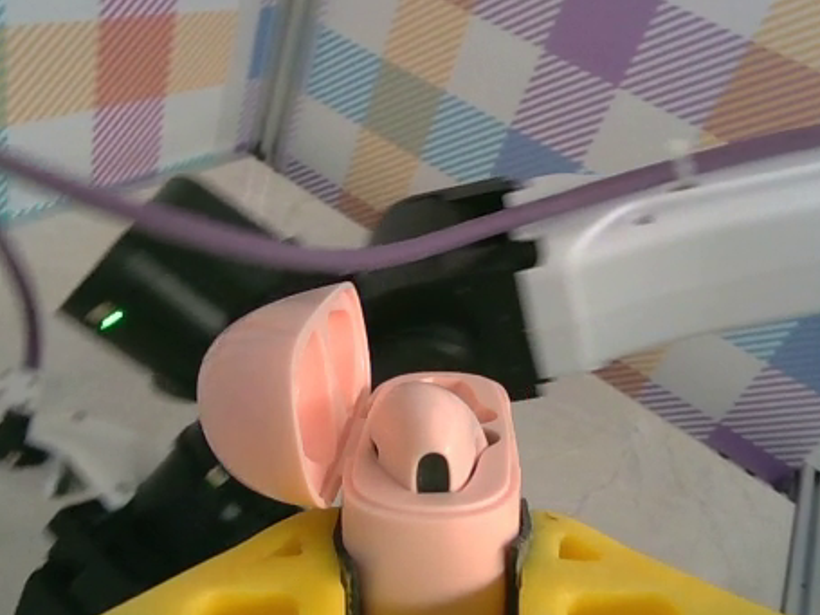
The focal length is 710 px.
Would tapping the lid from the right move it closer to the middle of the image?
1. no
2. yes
1. no
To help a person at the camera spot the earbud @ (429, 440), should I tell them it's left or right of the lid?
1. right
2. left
1. right
